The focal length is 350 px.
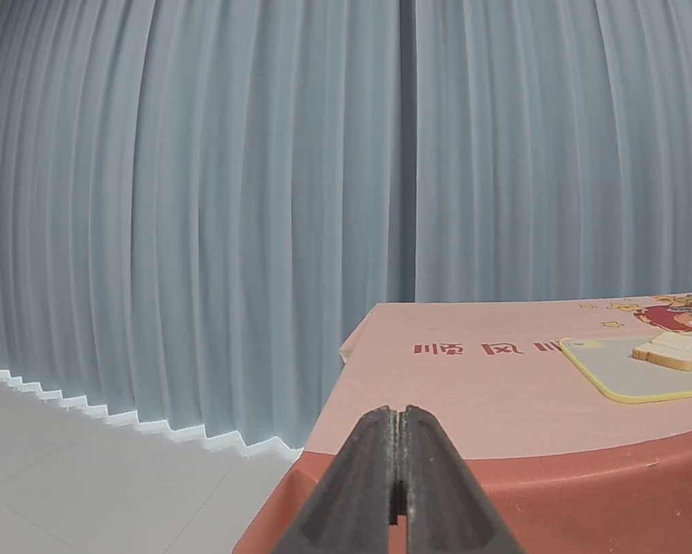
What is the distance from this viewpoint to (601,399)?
268 millimetres

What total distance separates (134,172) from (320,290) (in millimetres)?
999

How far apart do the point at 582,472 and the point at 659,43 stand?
5.833ft

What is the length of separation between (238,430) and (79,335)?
0.96m

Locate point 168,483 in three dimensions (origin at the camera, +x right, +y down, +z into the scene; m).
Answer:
(-0.685, 0.794, 1.202)

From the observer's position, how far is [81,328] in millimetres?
1590

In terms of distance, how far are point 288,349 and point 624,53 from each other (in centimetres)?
183.4

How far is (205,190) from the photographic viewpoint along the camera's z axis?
1384 mm

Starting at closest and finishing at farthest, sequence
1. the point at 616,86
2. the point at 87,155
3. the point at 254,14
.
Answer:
the point at 616,86 → the point at 254,14 → the point at 87,155

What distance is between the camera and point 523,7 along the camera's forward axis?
3.456ft

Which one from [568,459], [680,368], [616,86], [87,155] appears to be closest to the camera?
[568,459]

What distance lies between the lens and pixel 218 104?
133.9 cm

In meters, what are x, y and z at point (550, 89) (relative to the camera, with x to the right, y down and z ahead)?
(0.778, -0.708, 1.093)

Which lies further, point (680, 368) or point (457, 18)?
point (457, 18)

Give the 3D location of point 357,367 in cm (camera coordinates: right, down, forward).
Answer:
(1.3, 10.5, 40.6)

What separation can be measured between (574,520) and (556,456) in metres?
0.04

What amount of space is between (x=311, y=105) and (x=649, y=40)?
1.48 meters

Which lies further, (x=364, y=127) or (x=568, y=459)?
(x=364, y=127)

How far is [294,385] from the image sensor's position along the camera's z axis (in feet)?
4.61

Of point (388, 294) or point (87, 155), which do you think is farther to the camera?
point (87, 155)

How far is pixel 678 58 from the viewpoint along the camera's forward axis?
3.054ft

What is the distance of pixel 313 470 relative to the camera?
0.718 feet

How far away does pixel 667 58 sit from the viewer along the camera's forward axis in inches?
37.18
